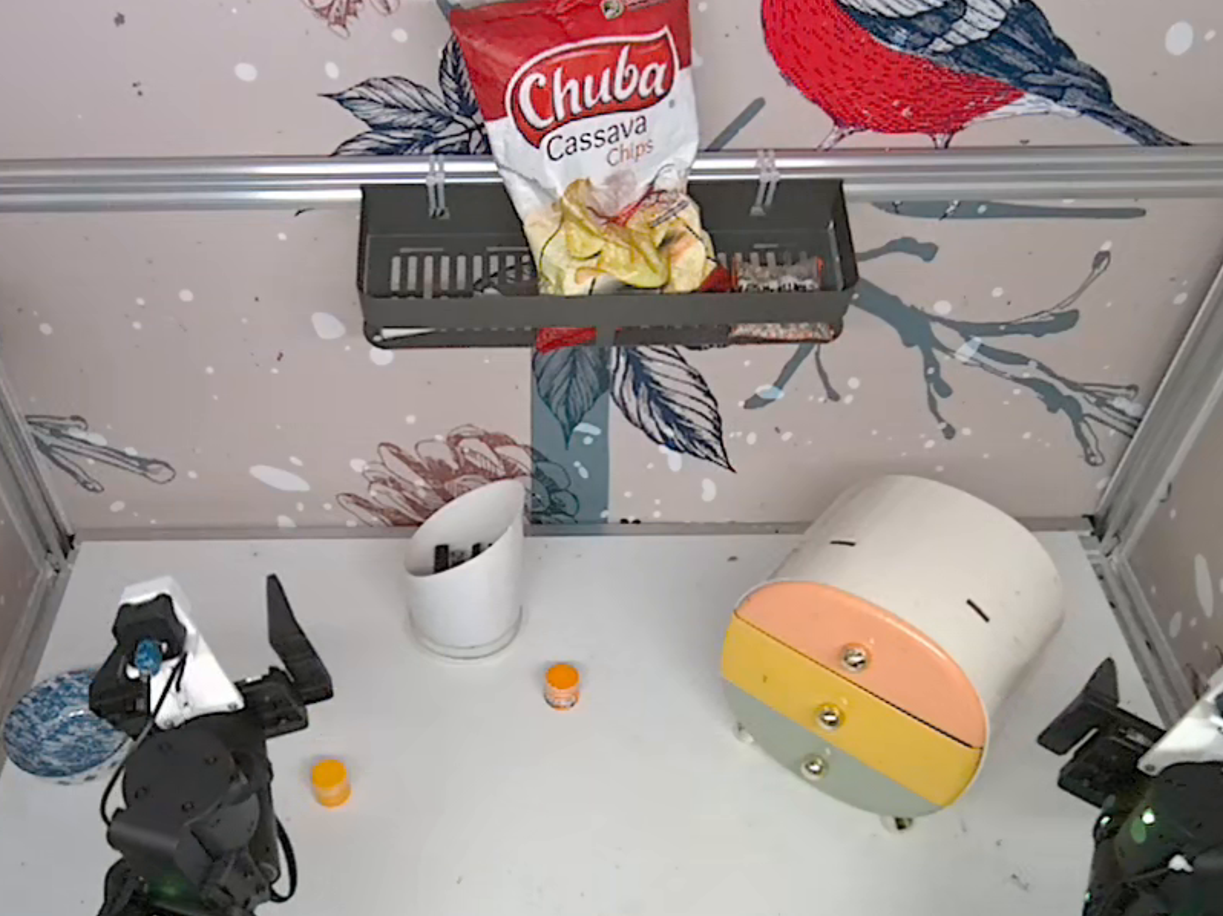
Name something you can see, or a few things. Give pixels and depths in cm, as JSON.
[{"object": "pink top drawer", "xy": [875, 644], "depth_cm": 85.2}, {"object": "yellow middle drawer", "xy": [940, 762], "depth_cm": 85.6}, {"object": "round white drawer cabinet", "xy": [872, 667], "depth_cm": 85.0}, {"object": "grey bottom drawer", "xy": [814, 757], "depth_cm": 96.4}]
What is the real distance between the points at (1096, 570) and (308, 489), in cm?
86.6
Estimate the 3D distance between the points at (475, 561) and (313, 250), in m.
0.33
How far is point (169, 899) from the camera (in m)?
0.62
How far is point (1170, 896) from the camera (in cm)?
61.4
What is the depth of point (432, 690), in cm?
109.2
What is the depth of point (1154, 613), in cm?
121.4
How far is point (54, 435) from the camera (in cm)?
117.3
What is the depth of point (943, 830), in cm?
98.9
